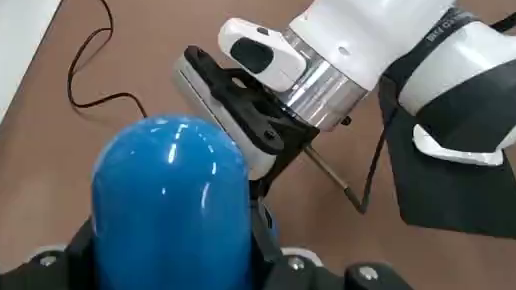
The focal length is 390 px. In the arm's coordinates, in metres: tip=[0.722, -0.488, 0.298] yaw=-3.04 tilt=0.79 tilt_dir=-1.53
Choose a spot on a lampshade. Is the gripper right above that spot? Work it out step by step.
Lampshade: at (170, 212)
Spot straight below the gripper: (181, 223)
Error right in the image ≈ -0.002 m
Error up in the image ≈ -0.012 m, ignoring height (the point only appears above the landing spot because of the viewpoint)
Image right, in the arm's axes = (cos(yaw), sin(yaw)) = (cos(-3.04), sin(-3.04)) = (-0.995, -0.101)
Image up, in the arm's axes = (-sin(yaw), cos(yaw)) = (0.101, -0.995)
Move = error right · image right + error up · image up = -0.002 · (-0.995, -0.101) + (-0.012) · (0.101, -0.995) = (0.001, 0.012) m
Goal = tip + move = (0.722, -0.488) + (0.001, 0.012) = (0.723, -0.476) m
Length of the move = √(0.001² + 0.012²) = 0.012 m
Lined up (within 0.02 m)? 0.012 < 0.02, so yes
